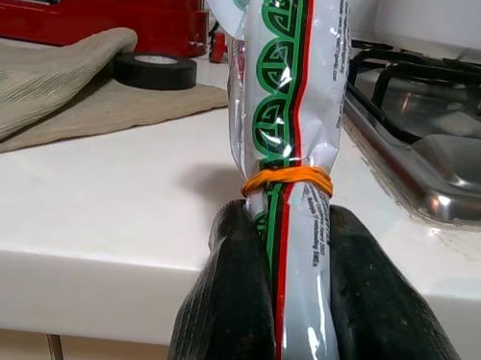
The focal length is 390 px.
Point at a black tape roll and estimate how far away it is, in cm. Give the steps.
Pixel: (151, 71)
Edges: (114, 71), (196, 71)
Span in pixels = 196 − 114 = 82 px
Real span ≈ 6.8 cm
Depth = focal length × real span ÷ span in pixels = 390 × 6.8 ÷ 82 = 32.3 cm
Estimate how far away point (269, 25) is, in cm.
9.4
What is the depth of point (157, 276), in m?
0.126
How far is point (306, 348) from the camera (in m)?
0.064
